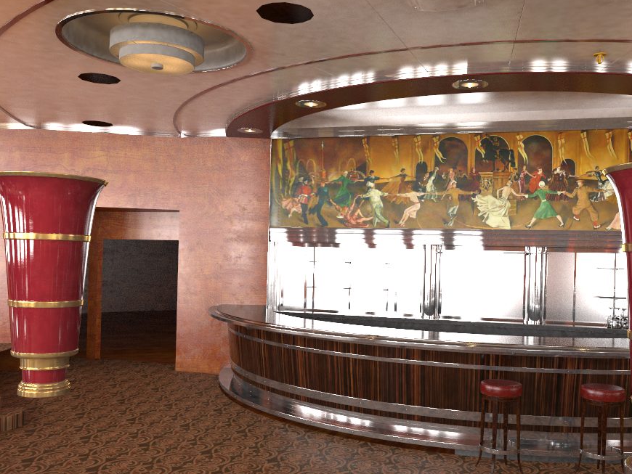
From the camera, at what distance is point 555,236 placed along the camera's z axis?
844 centimetres

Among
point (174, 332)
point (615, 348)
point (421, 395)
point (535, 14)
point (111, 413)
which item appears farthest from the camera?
point (174, 332)

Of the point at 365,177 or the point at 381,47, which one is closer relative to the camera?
the point at 381,47

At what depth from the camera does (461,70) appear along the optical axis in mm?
6139

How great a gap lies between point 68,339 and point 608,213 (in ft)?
25.1

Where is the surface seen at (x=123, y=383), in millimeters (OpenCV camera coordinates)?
(-2605, 1992, 8758)

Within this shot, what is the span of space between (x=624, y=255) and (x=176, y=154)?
349 inches

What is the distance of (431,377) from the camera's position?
6.02 meters

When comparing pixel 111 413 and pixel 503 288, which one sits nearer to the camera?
pixel 111 413

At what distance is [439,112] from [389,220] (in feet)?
5.36

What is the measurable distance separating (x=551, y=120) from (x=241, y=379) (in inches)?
208

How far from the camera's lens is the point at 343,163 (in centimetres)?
943

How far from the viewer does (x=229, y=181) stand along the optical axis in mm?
9693

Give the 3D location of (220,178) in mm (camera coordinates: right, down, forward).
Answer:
(-1425, -876, 9716)

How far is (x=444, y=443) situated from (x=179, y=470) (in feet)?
7.80

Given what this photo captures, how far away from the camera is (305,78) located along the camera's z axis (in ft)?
21.9

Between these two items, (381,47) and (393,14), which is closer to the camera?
(393,14)

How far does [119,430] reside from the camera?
6409 mm

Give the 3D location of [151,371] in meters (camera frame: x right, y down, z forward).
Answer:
(-2.48, 2.03, 9.73)

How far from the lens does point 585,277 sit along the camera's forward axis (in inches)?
336

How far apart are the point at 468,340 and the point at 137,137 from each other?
20.3 ft

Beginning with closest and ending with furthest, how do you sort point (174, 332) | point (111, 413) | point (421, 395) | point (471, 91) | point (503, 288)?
point (421, 395) → point (471, 91) → point (111, 413) → point (503, 288) → point (174, 332)

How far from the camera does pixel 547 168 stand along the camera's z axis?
28.0 feet
